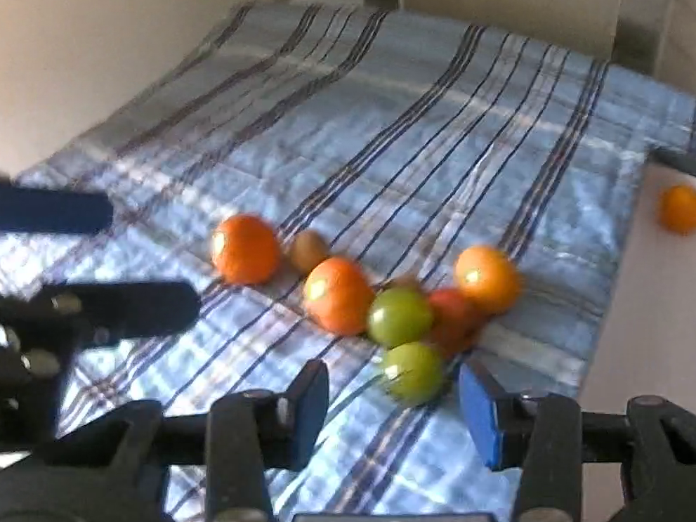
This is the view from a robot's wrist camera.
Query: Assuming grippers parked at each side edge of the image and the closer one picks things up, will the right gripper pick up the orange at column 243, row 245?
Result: no
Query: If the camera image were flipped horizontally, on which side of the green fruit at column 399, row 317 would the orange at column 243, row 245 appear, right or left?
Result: right
